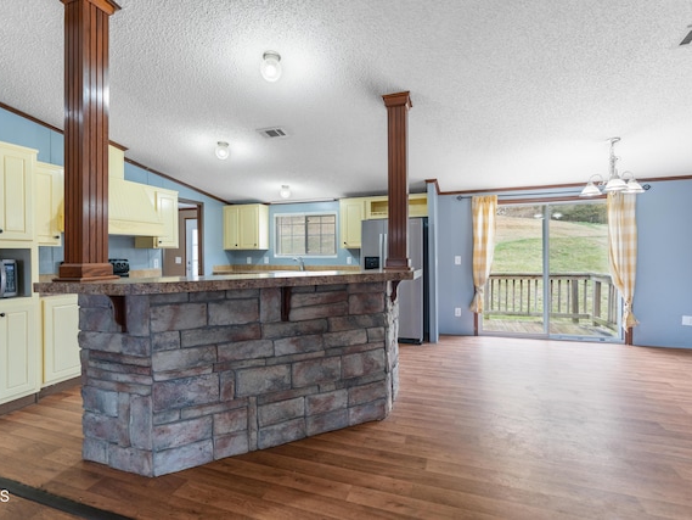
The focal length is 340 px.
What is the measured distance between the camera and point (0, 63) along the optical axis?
8.04 ft

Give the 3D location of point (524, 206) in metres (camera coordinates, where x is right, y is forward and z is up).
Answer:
(2.50, 4.93, 0.75)

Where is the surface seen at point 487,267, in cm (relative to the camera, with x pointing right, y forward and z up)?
(197, 490, -10)

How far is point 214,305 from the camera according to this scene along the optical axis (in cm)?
189

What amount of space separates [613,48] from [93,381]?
361 cm

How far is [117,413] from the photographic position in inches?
70.8

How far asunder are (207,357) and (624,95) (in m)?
3.43

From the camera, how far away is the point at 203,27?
213 cm

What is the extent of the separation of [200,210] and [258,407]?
4.21 metres

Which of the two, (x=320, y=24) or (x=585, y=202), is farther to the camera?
(x=585, y=202)

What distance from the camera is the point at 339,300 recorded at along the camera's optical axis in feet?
7.55

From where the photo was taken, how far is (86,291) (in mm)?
1528

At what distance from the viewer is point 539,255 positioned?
4.91m

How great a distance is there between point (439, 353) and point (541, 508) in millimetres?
2538

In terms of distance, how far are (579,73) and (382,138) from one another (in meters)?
1.68

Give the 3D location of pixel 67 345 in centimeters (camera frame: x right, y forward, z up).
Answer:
(-253, 304, -77)

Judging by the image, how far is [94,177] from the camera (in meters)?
1.71

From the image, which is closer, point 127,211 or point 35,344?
point 35,344

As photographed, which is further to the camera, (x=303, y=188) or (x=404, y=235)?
(x=303, y=188)

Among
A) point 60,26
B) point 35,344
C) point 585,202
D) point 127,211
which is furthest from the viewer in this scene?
point 585,202

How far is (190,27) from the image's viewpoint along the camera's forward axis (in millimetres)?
2131

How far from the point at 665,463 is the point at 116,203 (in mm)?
4714

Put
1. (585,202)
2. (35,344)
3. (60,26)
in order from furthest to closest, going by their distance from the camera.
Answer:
(585,202) > (35,344) > (60,26)
